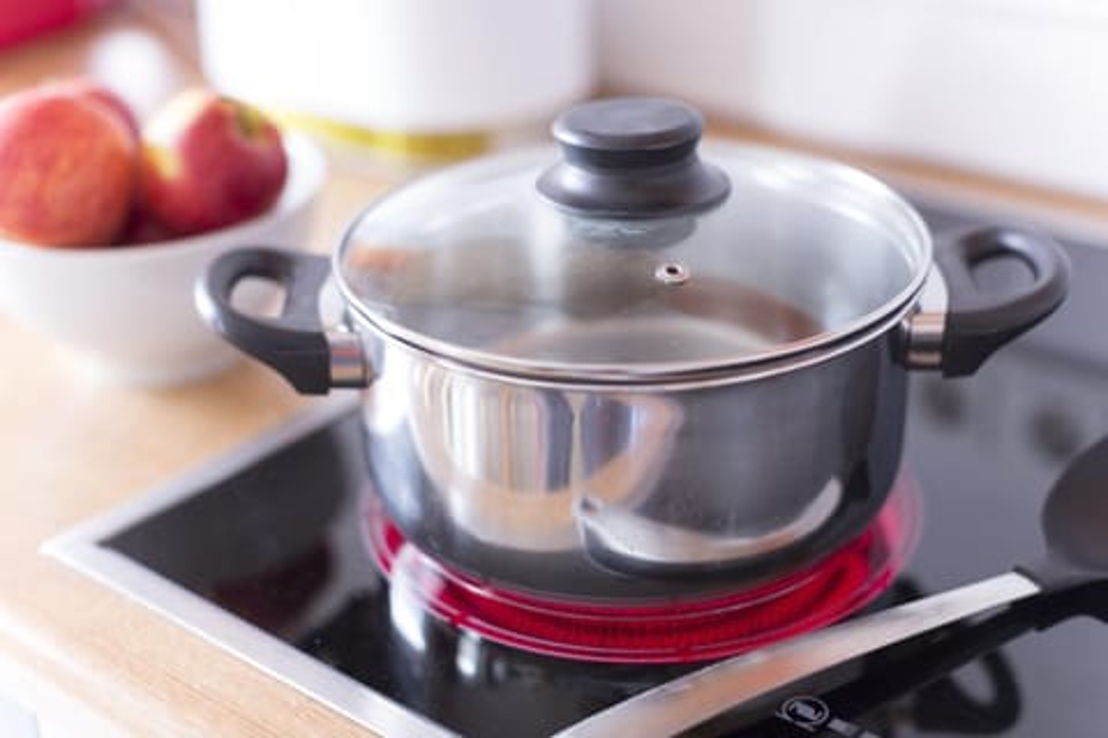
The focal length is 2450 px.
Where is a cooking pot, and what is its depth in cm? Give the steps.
Position in the image: (640, 354)
Opposite edges: (238, 347), (1062, 298)
Span in pixels = sqrt((1062 - 238)**2 + (347 - 298)**2) = 825 px
True span ~ 28.9 cm
Distance from the camera = focal length * true span / span in pixels = 2450 * 28.9 / 825 = 85.8 cm
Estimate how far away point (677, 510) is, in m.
0.824
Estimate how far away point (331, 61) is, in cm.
124.9
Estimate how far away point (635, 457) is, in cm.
81.4
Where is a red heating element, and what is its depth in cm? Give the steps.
Position in the image: (661, 619)
Opposite edges: (393, 596), (896, 573)
Span in pixels = sqrt((896 - 393)**2 + (596 - 573)**2) = 504 px
True span ~ 18.2 cm
Distance from the camera = focal length * true span / span in pixels = 2450 * 18.2 / 504 = 88.5 cm
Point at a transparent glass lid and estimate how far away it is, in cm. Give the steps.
Position in the image: (633, 261)
Opposite edges: (338, 270), (929, 252)
Span in pixels = sqrt((929 - 338)**2 + (270 - 252)**2) = 591 px
True span ~ 21.2 cm
Distance from the camera = focal length * true span / span in pixels = 2450 * 21.2 / 591 = 87.9 cm
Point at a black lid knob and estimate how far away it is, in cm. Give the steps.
Position in the image: (631, 160)
Opposite edges: (545, 171), (725, 176)
Span in pixels = sqrt((725 - 545)**2 + (176 - 171)**2) = 180 px
True span ~ 6.5 cm
Distance from the camera = focal length * true span / span in pixels = 2450 * 6.5 / 180 = 88.5 cm
